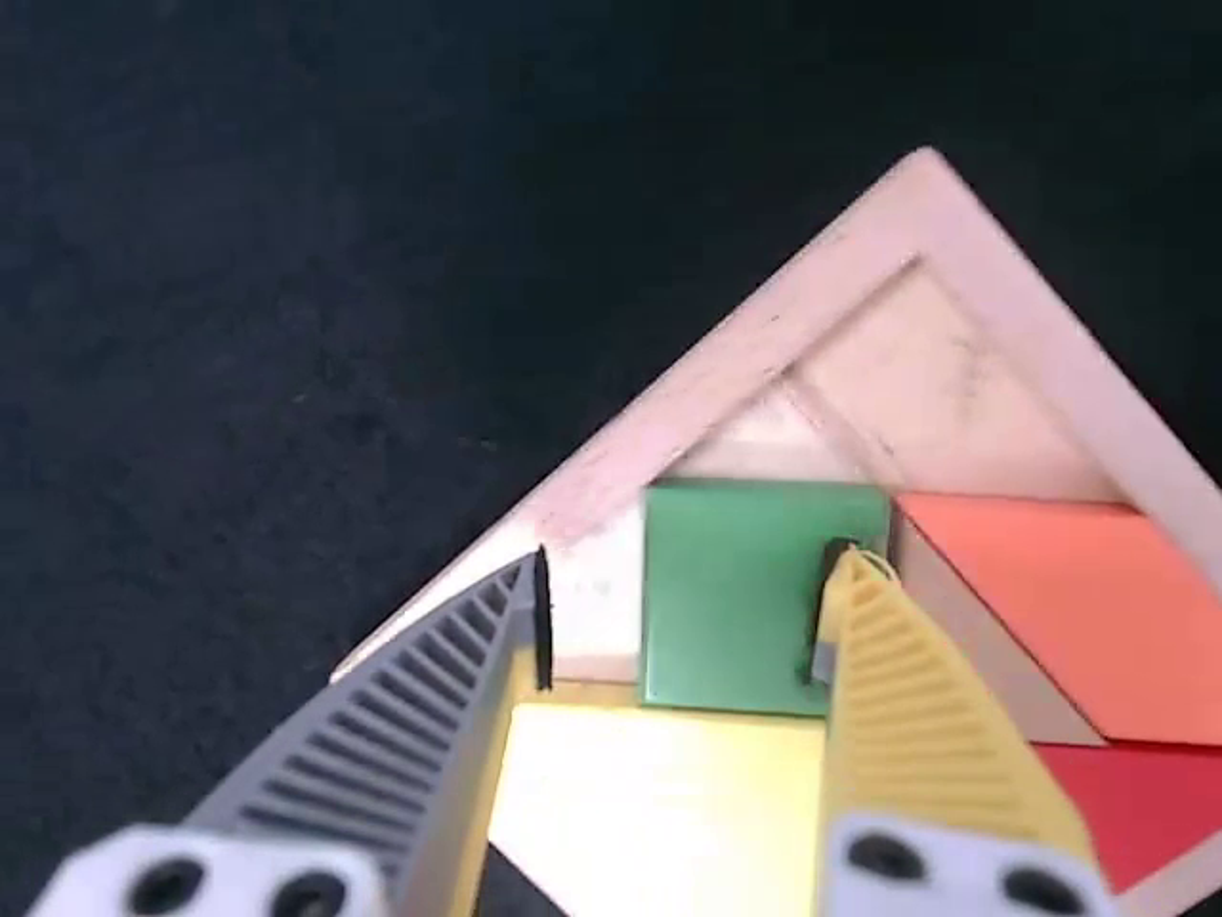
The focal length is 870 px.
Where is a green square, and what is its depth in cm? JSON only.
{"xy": [745, 598], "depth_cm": 12.9}
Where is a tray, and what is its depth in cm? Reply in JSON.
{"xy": [764, 325], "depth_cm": 11.8}
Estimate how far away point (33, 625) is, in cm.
14.6
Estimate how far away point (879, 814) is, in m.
0.081
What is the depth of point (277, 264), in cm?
12.8
